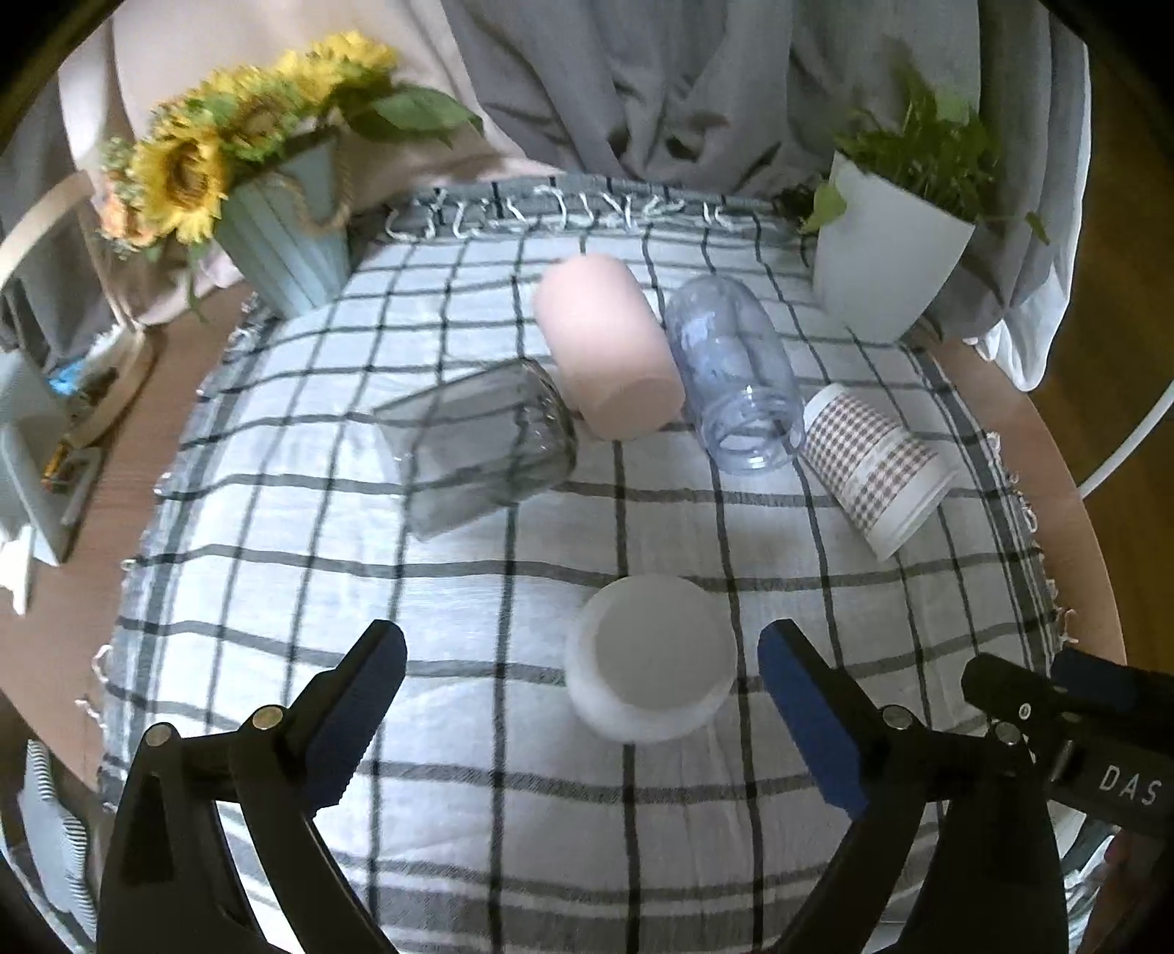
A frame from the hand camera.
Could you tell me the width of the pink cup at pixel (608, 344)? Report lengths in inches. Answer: Around 2.5 in.
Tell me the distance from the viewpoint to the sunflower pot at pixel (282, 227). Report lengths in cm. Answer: Around 26.3 cm.
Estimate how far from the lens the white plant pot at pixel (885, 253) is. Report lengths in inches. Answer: Around 10.3 in.
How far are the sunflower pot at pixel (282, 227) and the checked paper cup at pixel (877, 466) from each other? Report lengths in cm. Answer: Around 45.7 cm.
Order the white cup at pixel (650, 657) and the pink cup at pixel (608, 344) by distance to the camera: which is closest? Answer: The white cup.
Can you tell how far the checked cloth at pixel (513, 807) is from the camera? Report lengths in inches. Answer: Around 6.5 in.
